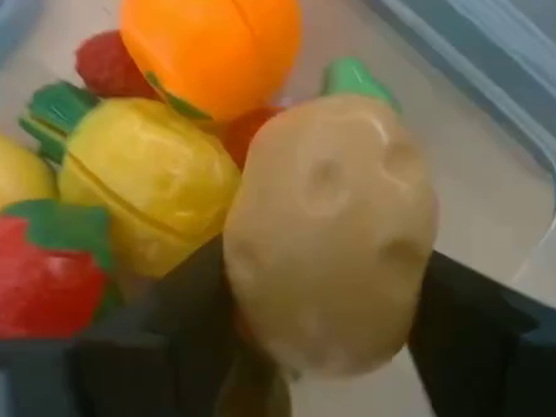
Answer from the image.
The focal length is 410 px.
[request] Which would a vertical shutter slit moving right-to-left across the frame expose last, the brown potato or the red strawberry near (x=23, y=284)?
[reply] the red strawberry
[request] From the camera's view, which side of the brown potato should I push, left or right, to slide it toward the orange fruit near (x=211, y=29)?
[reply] right
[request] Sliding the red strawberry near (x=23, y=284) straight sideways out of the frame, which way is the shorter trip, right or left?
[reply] left
